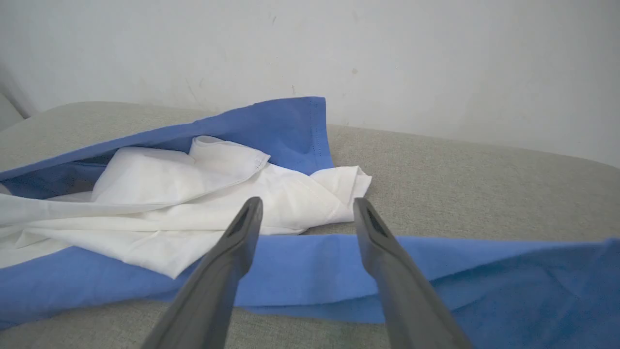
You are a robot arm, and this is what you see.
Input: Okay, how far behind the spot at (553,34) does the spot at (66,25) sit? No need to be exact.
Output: 0.21 m
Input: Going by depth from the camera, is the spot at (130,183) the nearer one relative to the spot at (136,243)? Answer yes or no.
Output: no
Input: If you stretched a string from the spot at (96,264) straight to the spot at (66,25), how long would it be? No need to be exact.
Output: 0.72 m
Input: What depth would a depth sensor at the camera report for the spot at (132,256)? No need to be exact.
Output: 0.16 m
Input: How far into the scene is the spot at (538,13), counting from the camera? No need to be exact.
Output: 0.33 m
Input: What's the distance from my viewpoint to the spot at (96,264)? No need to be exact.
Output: 0.16 m
